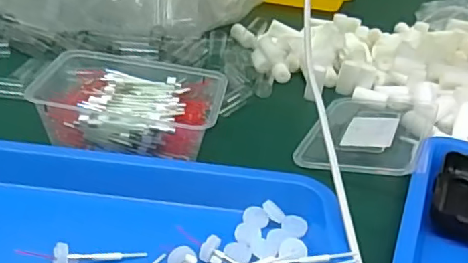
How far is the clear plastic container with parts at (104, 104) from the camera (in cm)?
52.4
